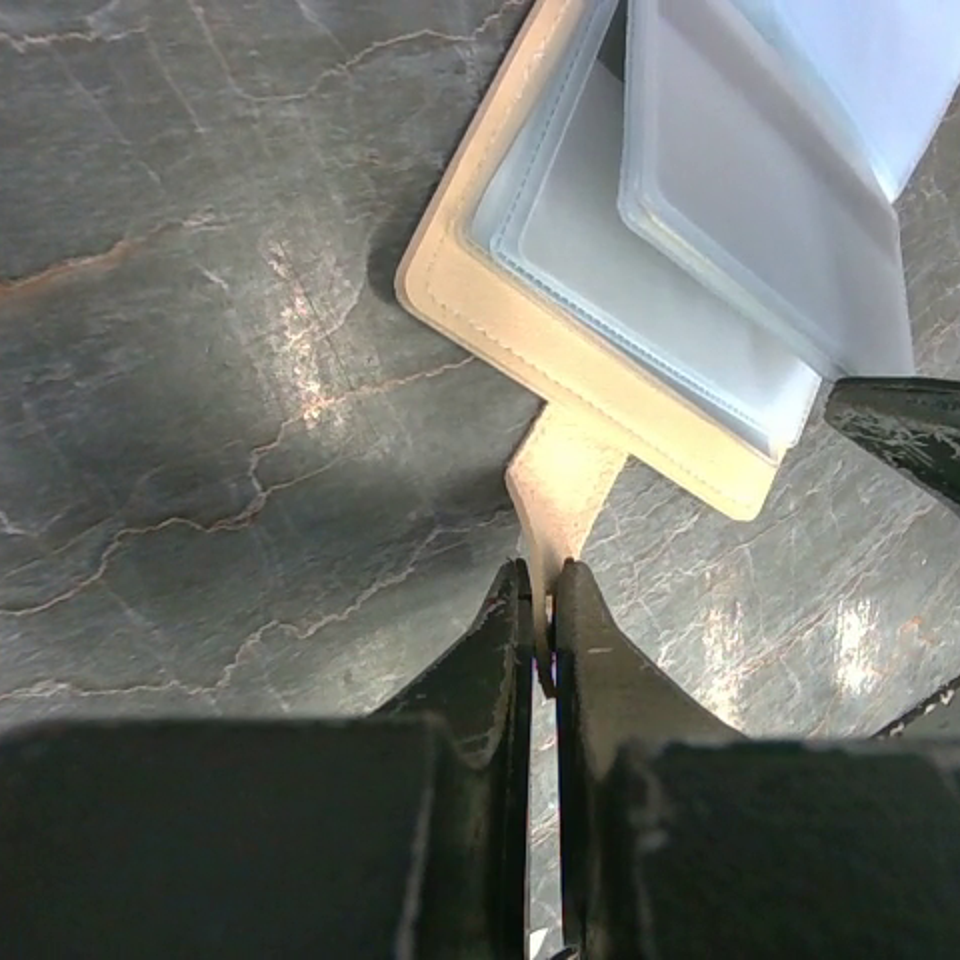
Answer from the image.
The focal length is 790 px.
Q: Does the tan cover located at (451, 285) lie on the left-hand or right-hand side of the gripper?
A: left
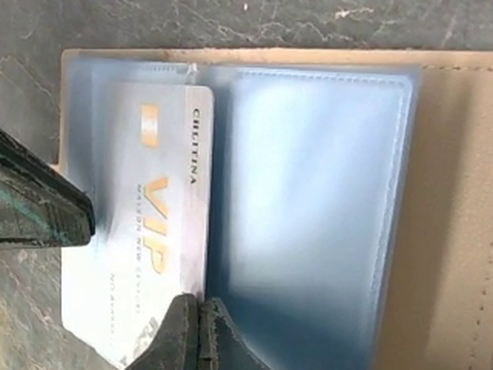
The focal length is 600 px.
Q: Does the thin white credit card lie on the left-hand or right-hand side of the gripper?
A: left
